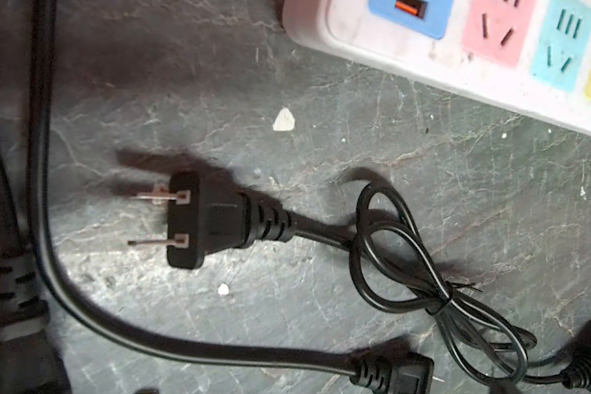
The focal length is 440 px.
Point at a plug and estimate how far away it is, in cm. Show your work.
Pixel: (218, 217)
Opposite edges: (194, 268), (227, 183)
Apparent size = √((227 − 194)² + (268 − 183)²) = 91 px
Real size ≈ 2.7 cm
Distance from the camera = focal length × real size ÷ apparent size = 440 × 2.7 ÷ 91 = 13.1 cm
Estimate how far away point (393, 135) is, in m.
0.188
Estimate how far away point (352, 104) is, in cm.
17.3
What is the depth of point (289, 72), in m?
0.157
